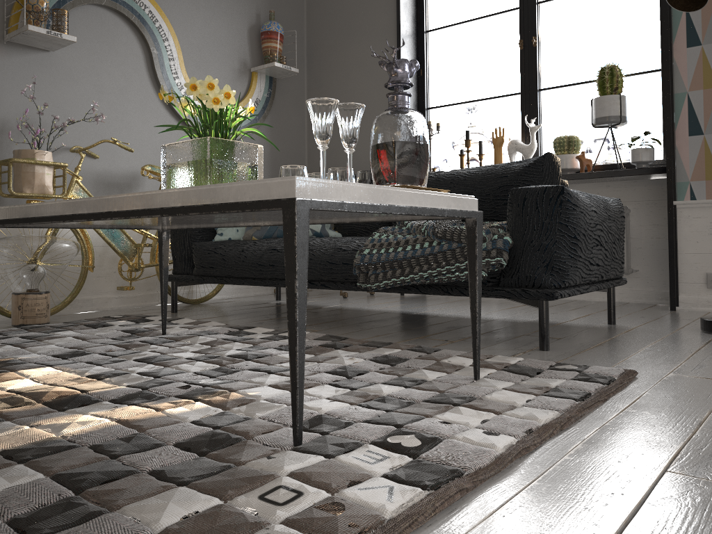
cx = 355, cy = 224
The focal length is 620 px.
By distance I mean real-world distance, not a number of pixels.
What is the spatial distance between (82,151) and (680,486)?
10.6ft

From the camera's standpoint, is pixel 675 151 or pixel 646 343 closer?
pixel 646 343

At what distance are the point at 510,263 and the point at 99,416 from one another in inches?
58.9

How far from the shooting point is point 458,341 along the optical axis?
7.90 ft

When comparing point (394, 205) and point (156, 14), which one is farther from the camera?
point (156, 14)

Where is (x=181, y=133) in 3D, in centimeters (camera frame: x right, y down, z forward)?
(-118, -62, 416)

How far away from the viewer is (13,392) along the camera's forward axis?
1541 mm

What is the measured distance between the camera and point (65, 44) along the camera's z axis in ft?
11.0

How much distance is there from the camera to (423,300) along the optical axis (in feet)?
13.3

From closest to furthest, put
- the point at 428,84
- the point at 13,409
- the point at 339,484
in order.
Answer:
1. the point at 339,484
2. the point at 13,409
3. the point at 428,84

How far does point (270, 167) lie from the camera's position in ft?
15.7

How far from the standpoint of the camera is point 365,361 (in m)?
1.91

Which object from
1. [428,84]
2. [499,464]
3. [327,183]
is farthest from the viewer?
[428,84]

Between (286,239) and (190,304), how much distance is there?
3.01 m

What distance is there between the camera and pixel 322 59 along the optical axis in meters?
5.03

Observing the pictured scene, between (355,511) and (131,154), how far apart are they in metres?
3.45

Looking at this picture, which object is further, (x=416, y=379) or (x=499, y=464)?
(x=416, y=379)

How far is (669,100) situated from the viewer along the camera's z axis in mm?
3388

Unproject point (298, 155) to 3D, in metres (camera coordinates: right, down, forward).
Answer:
(-0.47, -0.57, 5.05)

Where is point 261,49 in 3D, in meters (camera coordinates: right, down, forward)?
(-0.73, -1.36, 4.75)

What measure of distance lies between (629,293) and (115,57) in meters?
3.48

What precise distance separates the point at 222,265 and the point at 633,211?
2.50 metres

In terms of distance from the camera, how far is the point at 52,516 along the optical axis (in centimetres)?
82
